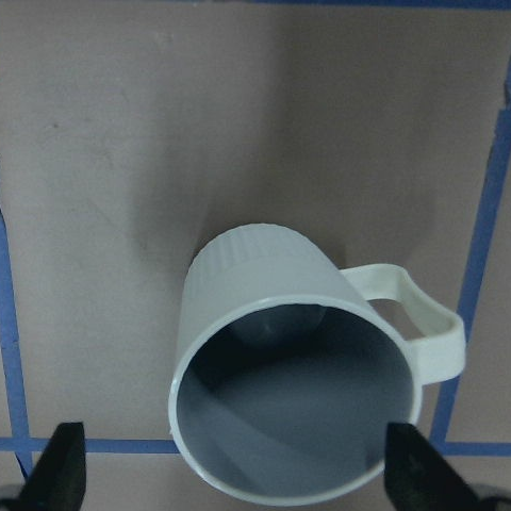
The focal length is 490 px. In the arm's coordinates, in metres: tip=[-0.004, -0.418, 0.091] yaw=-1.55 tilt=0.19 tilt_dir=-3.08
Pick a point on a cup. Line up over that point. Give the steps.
Cup: at (293, 375)
Spot straight below the gripper: (216, 309)
Offset right in the image ~ 0.036 m
Offset up in the image ~ -0.024 m
Image right, in the arm's axes = (cos(yaw), sin(yaw)) = (cos(-1.55), sin(-1.55)) = (0.021, -1.000)
Image up, in the arm's axes = (-sin(yaw), cos(yaw)) = (1.000, 0.021)
Move = offset right * image right + offset up * image up = 0.036 * (0.021, -1.000) + (-0.024) * (1.000, 0.021) = (-0.023, -0.037) m
New position = tip + move = (-0.004, -0.418) + (-0.023, -0.037) = (-0.027, -0.455) m
Distance to move = sqrt((-0.023)**2 + (-0.037)**2) = 0.044 m
Lined up already (within 0.02 m)? 0.044 >= 0.02, so no
